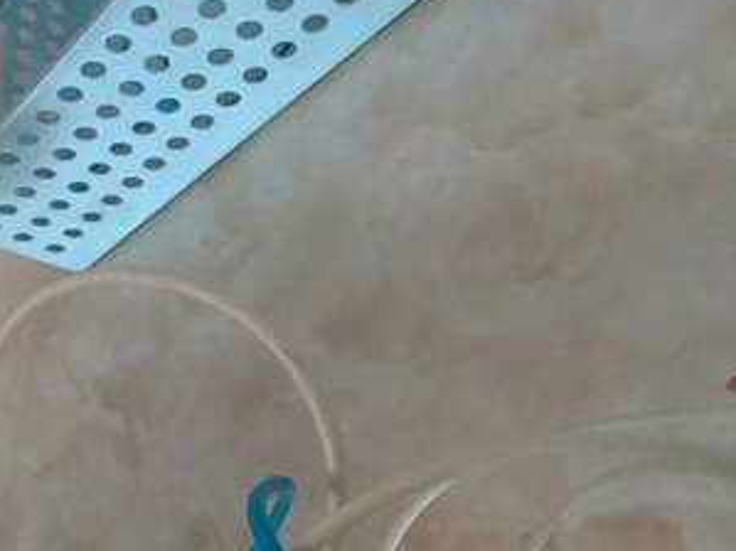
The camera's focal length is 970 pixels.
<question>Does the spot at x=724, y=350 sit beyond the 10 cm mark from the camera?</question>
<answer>Yes</answer>
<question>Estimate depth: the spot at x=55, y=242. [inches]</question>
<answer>16.1 in</answer>
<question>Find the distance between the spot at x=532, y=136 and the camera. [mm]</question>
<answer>274 mm</answer>
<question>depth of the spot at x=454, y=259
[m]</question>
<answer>0.278 m</answer>
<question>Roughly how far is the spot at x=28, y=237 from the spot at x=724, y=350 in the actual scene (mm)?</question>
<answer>289 mm</answer>
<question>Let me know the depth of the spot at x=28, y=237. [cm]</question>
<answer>40.1 cm</answer>
